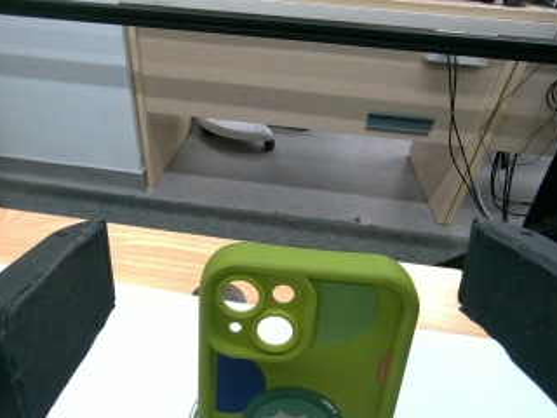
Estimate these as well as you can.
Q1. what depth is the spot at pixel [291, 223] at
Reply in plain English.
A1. The camera is 1.45 m from the spot at pixel [291, 223].

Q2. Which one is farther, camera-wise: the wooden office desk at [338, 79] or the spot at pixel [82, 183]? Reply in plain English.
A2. My answer is the spot at pixel [82, 183].

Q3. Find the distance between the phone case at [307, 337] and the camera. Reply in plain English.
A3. The depth is 0.13 m.

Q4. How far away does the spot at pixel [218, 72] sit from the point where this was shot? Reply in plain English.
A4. 1.25 m.

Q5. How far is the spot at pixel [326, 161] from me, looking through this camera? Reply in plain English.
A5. Roughly 1.87 m from the viewpoint.

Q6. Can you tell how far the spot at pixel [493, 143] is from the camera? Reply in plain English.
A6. I'd say 1.30 m.

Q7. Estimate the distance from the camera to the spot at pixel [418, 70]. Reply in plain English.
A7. 1.19 m, roughly.

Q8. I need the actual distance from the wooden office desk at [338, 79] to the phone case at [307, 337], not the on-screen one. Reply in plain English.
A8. approx 1.20 m

